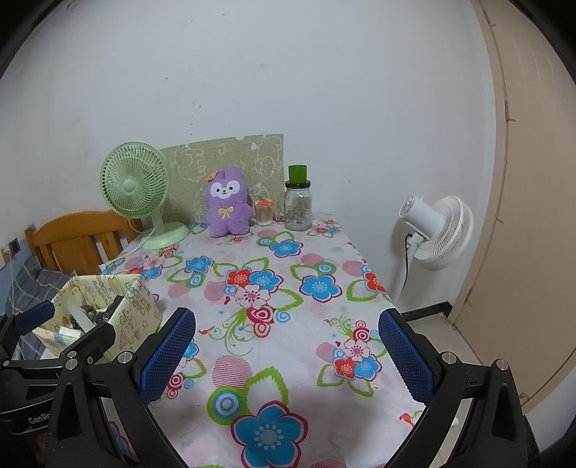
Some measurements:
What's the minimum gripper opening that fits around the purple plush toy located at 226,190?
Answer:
My estimate is 124 mm.
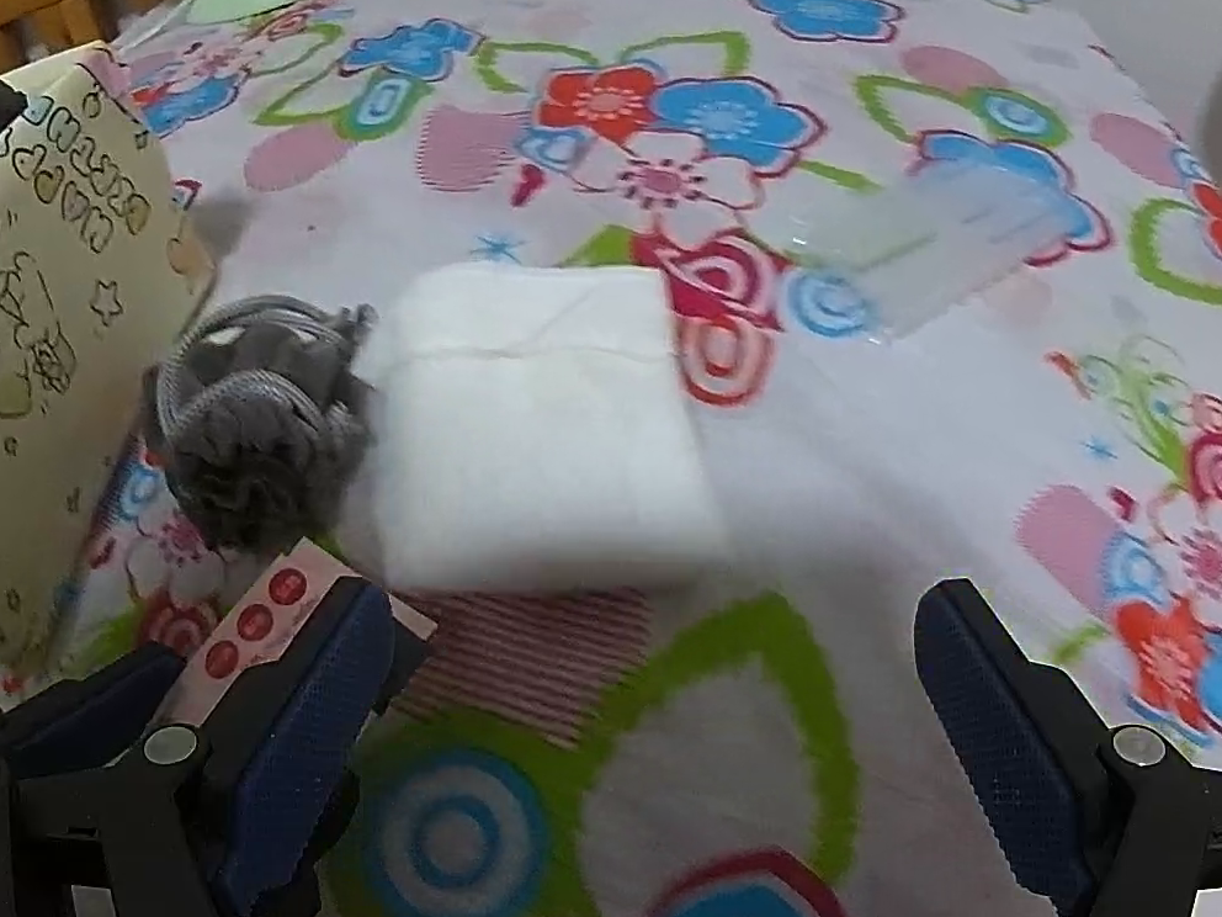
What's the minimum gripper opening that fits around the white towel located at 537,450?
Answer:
My estimate is 72 mm.
